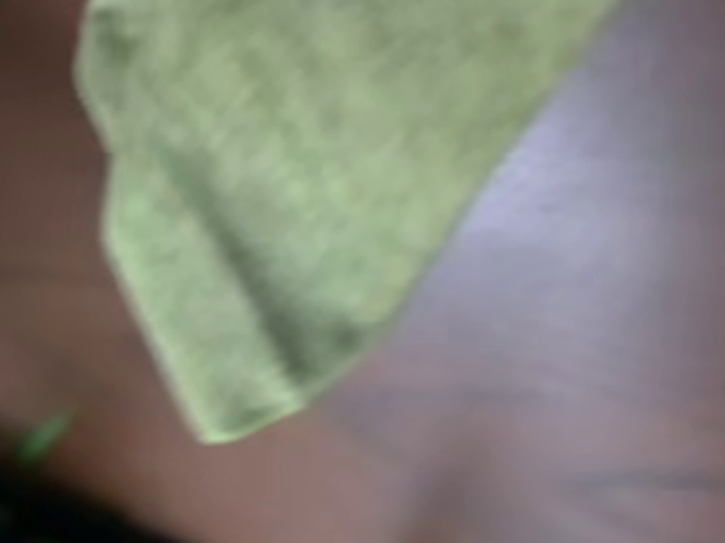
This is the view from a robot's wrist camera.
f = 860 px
Tell me whether point (272, 309) is closer to the camera than point (243, 106). Return JSON. Answer: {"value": false}
Tell me the distance between the camera and point (623, 228). Measure in millimeters. No need to be exact. Return JSON. Answer: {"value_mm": 250}
how far is point (67, 83) from point (19, 465) in real life
Measure in millimeters. No need to be exact. Return JSON. Answer: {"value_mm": 309}
How far is point (462, 283) from me, looking through this camera in millimeters? No need to be exact. Return JSON. Answer: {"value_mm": 288}
